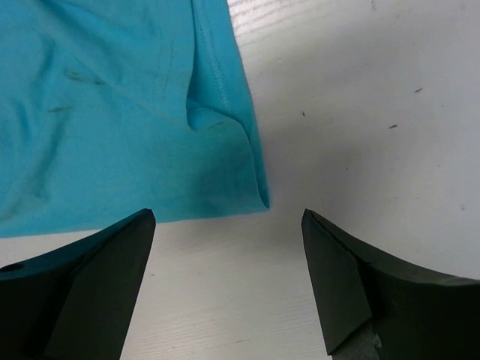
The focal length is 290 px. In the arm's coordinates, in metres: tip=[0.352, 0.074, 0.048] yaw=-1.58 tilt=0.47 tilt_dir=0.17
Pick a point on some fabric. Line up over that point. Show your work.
Fabric: at (127, 116)
Going straight down, the gripper lands at: (236, 185)
Offset right in the image ≈ -0.064 m
Offset up in the image ≈ 0.041 m
Image right, in the arm's axes = (cos(yaw), sin(yaw)) = (cos(-1.58), sin(-1.58)) = (-0.009, -1.000)
Image up, in the arm's axes = (-sin(yaw), cos(yaw)) = (1.000, -0.009)
Move = offset right · image right + offset up · image up = -0.064 · (-0.009, -1.000) + 0.041 · (1.000, -0.009) = (0.042, 0.064) m
New position = tip + move = (0.352, 0.074) + (0.042, 0.064) = (0.394, 0.138) m
Length of the move = √(0.042² + 0.064²) = 0.077 m
Lined up before moving (within 0.02 m)? 0.077 ≥ 0.02, so no
